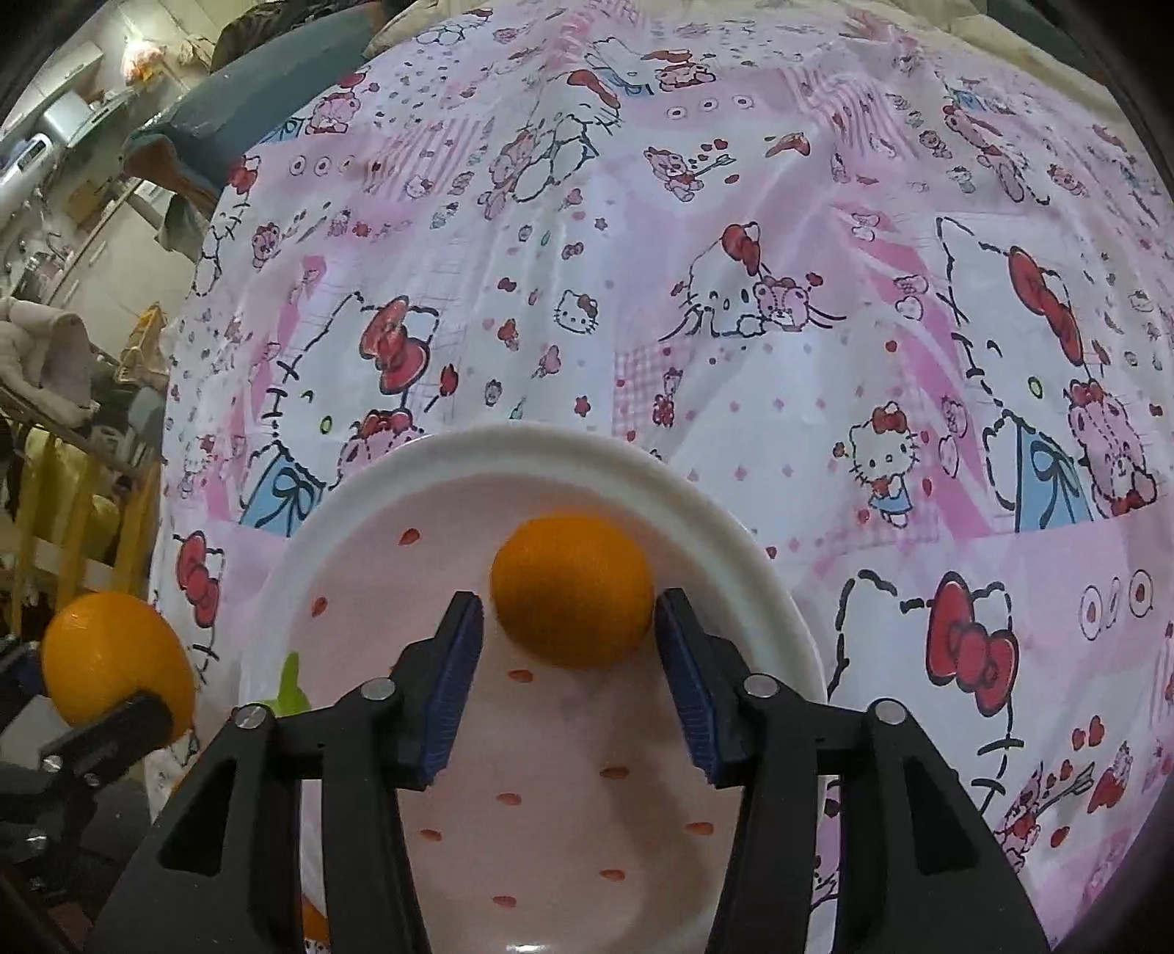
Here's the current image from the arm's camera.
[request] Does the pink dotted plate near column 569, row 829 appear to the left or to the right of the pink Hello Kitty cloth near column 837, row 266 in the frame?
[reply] left
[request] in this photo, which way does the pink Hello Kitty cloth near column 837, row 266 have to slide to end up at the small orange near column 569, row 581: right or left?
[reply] left
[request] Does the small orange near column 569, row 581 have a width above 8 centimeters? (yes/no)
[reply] no
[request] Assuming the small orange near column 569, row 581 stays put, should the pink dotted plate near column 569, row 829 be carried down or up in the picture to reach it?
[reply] up
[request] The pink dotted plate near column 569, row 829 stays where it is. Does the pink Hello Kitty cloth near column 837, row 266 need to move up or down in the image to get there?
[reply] down
